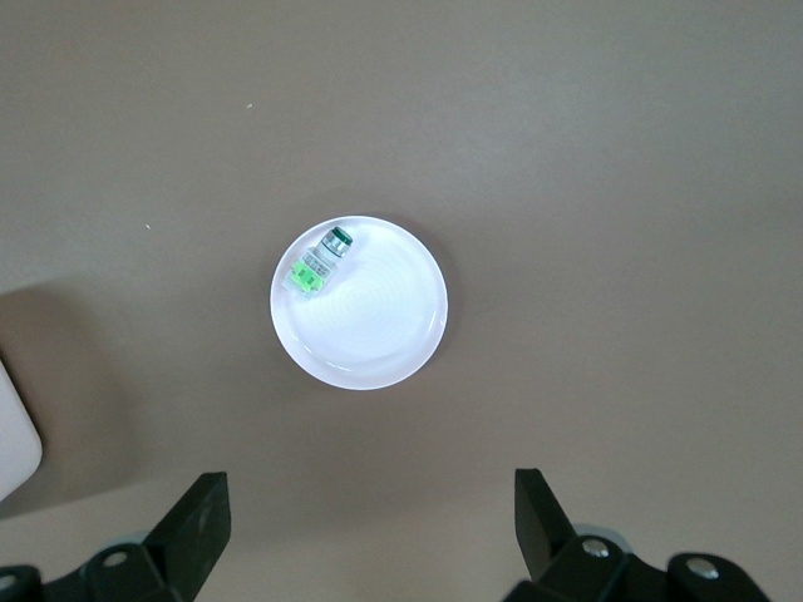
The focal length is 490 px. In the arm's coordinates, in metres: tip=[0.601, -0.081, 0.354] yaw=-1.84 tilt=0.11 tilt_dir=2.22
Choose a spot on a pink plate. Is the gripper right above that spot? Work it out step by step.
Pink plate: at (364, 350)
Going straight down, the gripper lands at: (414, 290)
Offset right in the image: about -0.054 m
Offset up in the image: about -0.066 m
Image right, in the arm's axes = (cos(yaw), sin(yaw)) = (cos(-1.84), sin(-1.84)) = (-0.266, -0.964)
Image up, in the arm's axes = (-sin(yaw), cos(yaw)) = (0.964, -0.266)
Move = offset right * image right + offset up * image up = -0.054 * (-0.266, -0.964) + (-0.066) * (0.964, -0.266) = (-0.049, 0.070) m
New position = tip + move = (0.601, -0.081) + (-0.049, 0.070) = (0.552, -0.011) m
Length of the move = sqrt((-0.049)^2 + 0.070^2) = 0.085 m
Lined up (within 0.02 m)? 0.085 >= 0.02, so no
